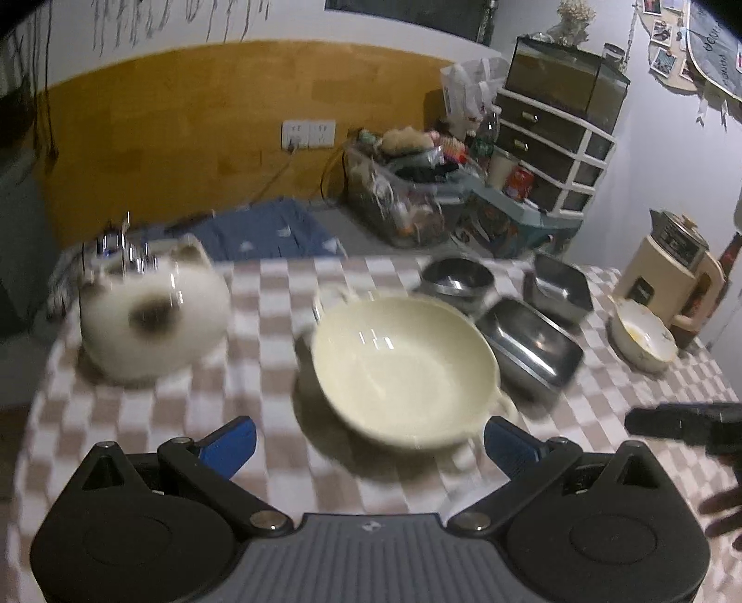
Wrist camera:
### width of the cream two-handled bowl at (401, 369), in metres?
0.178 metres.

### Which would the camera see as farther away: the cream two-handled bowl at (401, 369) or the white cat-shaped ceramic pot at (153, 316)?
The cream two-handled bowl.

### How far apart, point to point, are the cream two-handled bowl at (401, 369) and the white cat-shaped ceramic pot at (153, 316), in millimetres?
260 millimetres.

